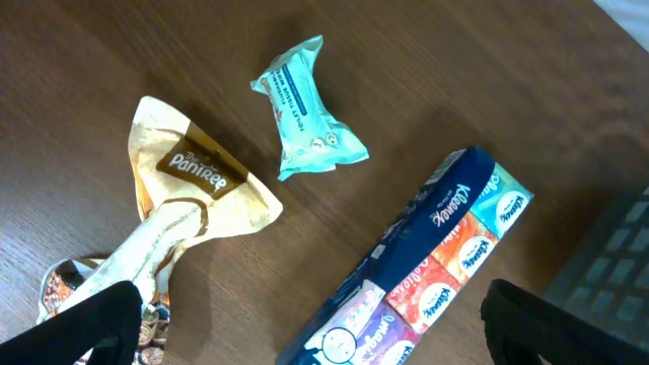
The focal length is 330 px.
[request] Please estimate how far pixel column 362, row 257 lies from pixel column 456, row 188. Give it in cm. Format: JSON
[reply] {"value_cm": 11.1}
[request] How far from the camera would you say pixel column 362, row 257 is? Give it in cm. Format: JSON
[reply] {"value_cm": 32.7}
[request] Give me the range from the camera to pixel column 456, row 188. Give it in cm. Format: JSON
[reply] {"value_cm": 28.9}
